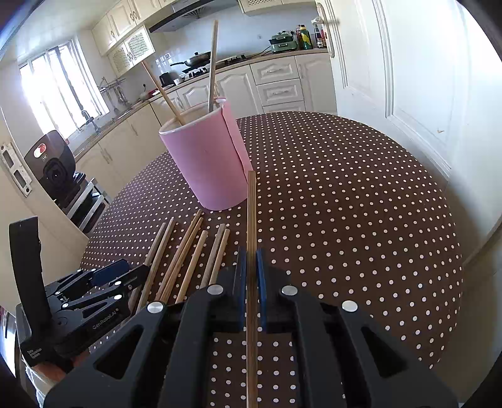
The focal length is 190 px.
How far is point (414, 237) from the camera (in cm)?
12.4
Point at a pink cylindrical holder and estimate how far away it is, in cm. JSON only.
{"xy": [208, 150], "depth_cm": 17.0}
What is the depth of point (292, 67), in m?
1.295
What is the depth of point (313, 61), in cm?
120.6
